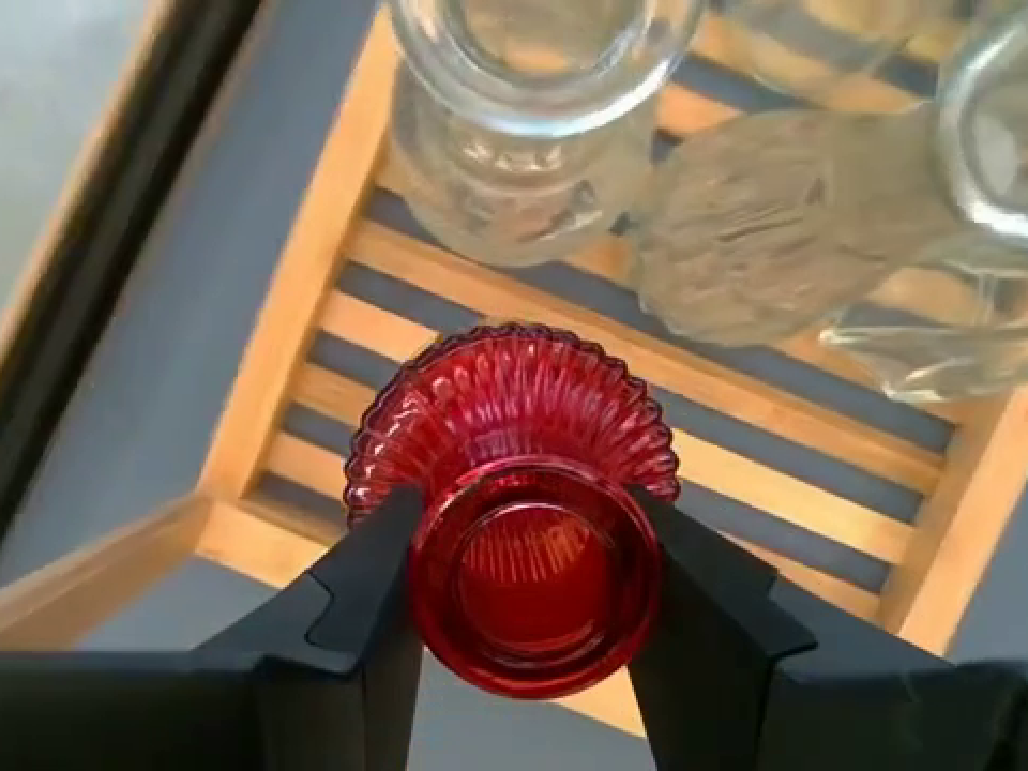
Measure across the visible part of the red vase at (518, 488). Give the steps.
Actual size: about 5.5 cm
Edge pixels: (429, 347), (628, 660)
Size in the image = sqrt((628 - 429)^2 + (660 - 347)^2) = 371 px
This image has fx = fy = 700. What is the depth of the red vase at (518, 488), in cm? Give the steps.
Depth = focal length * actual size / size in the image = 700 * 5.5 / 371 = 10.4 cm
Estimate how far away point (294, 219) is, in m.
0.245
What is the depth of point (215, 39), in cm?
23.5
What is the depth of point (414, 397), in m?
0.110
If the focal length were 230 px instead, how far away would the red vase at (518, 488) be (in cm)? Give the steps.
Depth = focal length * actual size / size in the image = 230 * 5.5 / 371 = 3.4 cm
